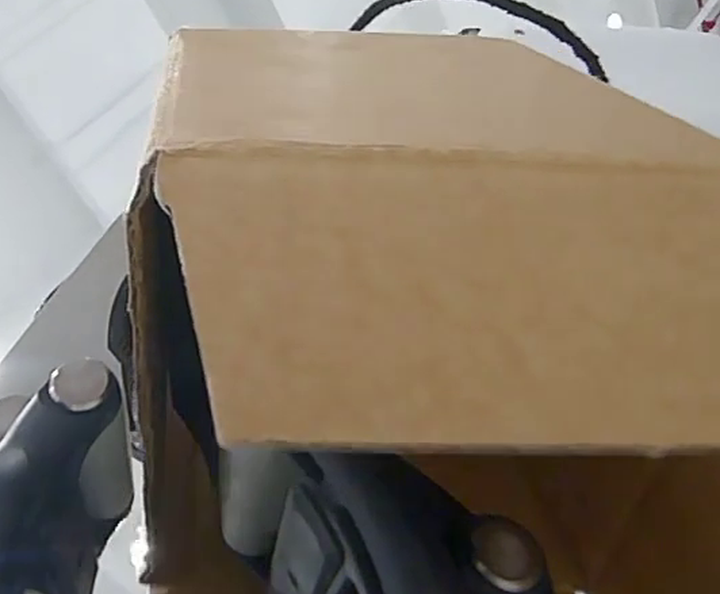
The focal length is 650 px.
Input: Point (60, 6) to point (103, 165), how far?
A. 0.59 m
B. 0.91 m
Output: B
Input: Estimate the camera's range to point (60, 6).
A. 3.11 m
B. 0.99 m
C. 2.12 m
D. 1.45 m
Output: A
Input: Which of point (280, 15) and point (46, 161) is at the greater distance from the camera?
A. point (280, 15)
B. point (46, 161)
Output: A
